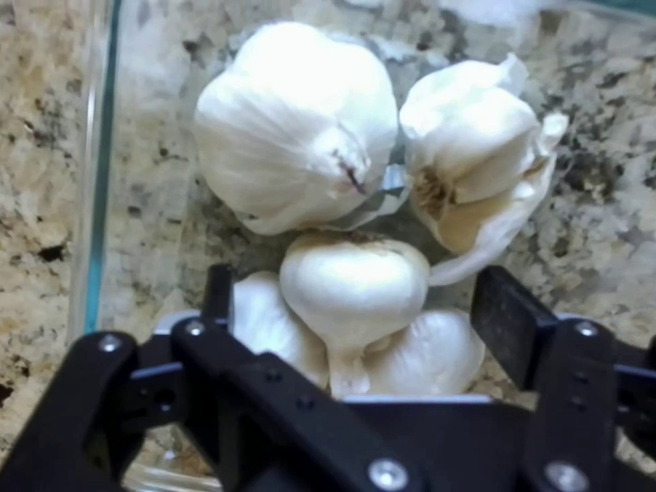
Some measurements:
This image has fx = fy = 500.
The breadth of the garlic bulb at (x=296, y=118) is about 6.1 cm.
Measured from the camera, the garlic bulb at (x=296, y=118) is 13.3 cm away.
